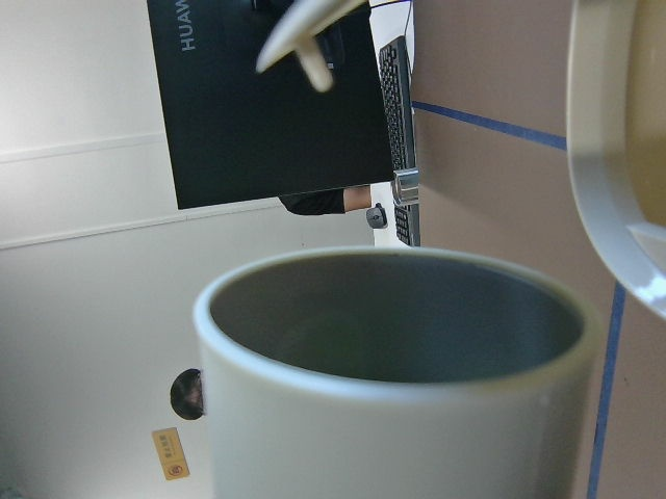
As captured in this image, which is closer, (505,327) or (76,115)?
(505,327)

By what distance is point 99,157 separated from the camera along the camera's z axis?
2.39 metres

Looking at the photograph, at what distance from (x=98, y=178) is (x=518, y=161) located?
2.41m

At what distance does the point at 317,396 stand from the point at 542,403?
4.4 cm

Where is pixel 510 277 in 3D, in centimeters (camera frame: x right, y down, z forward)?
(4.6, 0.8, 12.6)

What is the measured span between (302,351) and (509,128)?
15.55 inches

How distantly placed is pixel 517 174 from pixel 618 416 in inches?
8.58

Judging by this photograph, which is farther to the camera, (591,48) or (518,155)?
(518,155)

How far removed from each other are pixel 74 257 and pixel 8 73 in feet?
3.01

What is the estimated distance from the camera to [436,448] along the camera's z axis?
0.228ft

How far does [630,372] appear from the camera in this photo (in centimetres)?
34.5

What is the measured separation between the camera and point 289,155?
695 millimetres

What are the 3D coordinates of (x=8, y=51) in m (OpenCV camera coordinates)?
(-1.477, -0.893, 2.170)

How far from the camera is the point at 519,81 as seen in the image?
0.42 metres

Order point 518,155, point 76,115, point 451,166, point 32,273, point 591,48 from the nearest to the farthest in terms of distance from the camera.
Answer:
point 591,48, point 518,155, point 451,166, point 76,115, point 32,273

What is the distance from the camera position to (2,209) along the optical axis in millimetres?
2373

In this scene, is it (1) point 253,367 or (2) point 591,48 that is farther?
(2) point 591,48

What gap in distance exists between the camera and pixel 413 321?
0.398 ft

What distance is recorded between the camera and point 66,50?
2.21 meters

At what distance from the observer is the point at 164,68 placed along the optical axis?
0.67 meters

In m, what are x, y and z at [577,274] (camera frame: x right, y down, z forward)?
(0.195, 0.022, 0.386)

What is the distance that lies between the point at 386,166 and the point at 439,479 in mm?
674

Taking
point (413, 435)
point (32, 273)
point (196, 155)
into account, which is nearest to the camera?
point (413, 435)
